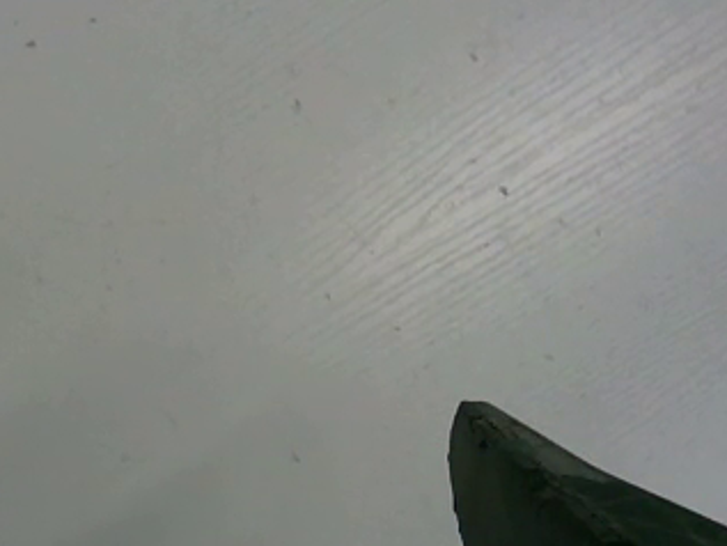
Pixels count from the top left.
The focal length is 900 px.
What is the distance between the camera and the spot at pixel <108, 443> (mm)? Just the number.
318

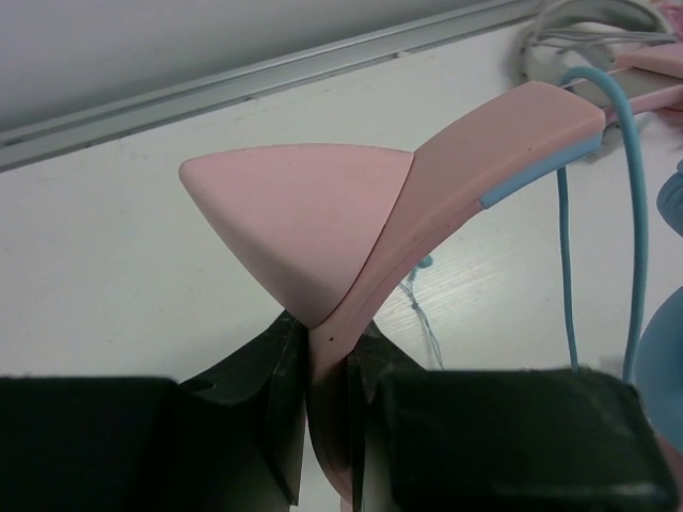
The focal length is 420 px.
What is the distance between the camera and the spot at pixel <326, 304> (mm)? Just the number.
95

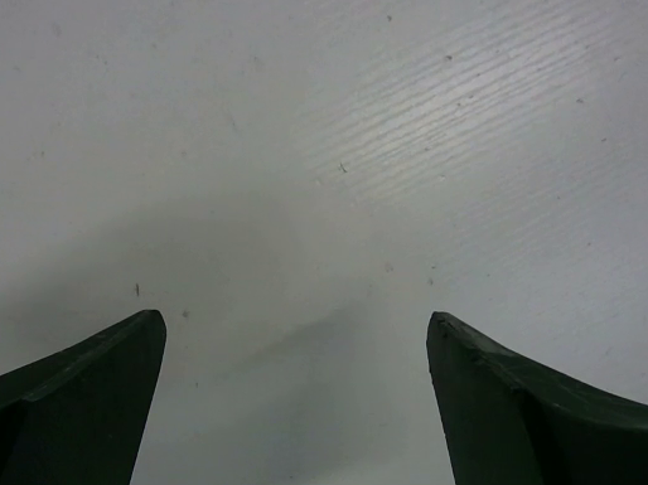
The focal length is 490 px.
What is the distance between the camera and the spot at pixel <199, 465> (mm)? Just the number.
206

